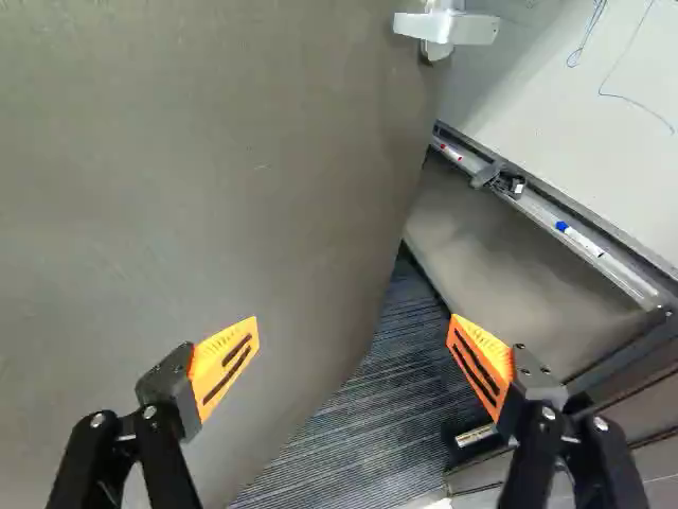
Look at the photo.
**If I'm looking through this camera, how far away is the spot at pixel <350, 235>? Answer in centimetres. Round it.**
About 44 centimetres.

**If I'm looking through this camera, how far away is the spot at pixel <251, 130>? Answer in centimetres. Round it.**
About 22 centimetres.

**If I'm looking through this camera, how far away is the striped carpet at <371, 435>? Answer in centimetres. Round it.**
About 87 centimetres.

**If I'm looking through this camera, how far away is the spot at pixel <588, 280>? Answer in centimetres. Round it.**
About 71 centimetres.

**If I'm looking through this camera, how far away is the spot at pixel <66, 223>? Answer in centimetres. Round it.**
About 16 centimetres.

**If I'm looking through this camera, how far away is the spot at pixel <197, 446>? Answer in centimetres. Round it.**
About 42 centimetres.

